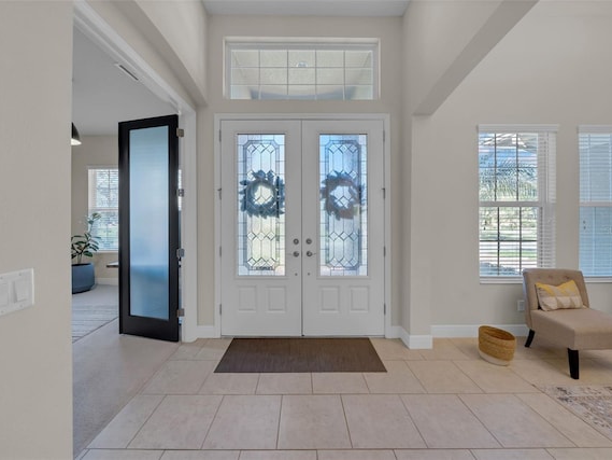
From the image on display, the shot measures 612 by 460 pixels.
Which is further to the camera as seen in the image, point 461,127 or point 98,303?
point 98,303

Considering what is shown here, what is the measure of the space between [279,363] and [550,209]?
3394mm

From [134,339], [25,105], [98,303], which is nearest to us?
[25,105]

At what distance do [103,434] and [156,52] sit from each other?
271 centimetres

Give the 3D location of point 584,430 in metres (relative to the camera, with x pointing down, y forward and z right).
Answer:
(1.27, 1.95, 1.77)

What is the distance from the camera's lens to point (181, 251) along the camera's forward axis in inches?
125

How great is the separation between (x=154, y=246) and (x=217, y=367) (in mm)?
1518

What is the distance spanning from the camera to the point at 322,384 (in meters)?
2.43

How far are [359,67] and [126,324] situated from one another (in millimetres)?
3974

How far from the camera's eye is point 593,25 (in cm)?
343

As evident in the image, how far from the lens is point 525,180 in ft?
11.3

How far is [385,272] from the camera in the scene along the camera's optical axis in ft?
10.9

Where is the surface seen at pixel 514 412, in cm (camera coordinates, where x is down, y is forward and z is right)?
(126, 212, 144)

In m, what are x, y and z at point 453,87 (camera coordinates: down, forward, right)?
(-1.20, 2.56, 1.24)

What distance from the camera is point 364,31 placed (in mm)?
3307

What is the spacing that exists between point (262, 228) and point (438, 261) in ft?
6.51

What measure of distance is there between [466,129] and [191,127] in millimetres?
3003

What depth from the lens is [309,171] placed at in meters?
3.30

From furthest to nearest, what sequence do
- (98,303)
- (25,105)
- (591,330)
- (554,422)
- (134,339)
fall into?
(98,303) → (134,339) → (591,330) → (554,422) → (25,105)

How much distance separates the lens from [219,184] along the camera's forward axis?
3263mm

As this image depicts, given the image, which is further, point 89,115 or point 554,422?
point 89,115

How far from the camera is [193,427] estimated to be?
1.93 meters
